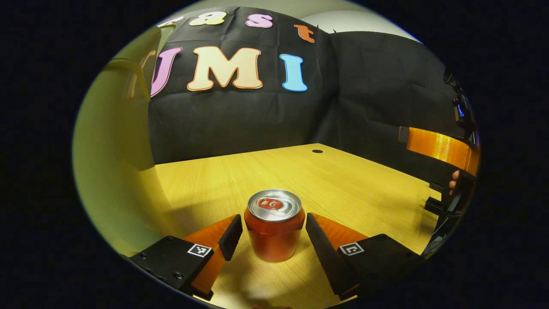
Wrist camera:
Estimate, in the real 3D scene, the distance from the light wooden table at x=343, y=180 to the upright pop can at x=274, y=225. I need it in mm.
337 mm

Tell me the distance from the camera to the light wooden table at x=343, y=180. I need it in mm.
364 mm

What's the depth of the upright pop can at x=274, y=225 in this frame? I need it in mm.
98 mm

how far behind the surface at x=288, y=55, depth-wise, is the surface at x=318, y=128? I need it in mm.
256 mm

What distance separates the surface at x=248, y=74 from the camera? I need it in mm.
504 mm

Pick the farther one: the surface at x=288, y=168 or the surface at x=301, y=125.
the surface at x=301, y=125

In the actual world, the surface at x=318, y=128 is how far from the surface at x=248, y=74? I need it in mm.
536 mm

